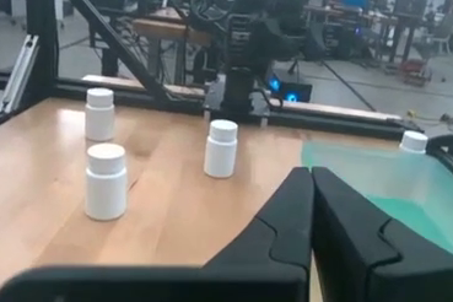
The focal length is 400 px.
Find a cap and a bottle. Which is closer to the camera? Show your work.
Cap: pixel (413, 136), depth ~ 57.0 cm
Bottle: pixel (222, 136), depth ~ 50.3 cm
Comparison: 50.3 < 57.0
Answer: bottle
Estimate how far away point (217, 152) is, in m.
0.51
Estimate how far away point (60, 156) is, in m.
0.51
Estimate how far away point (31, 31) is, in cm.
67.1
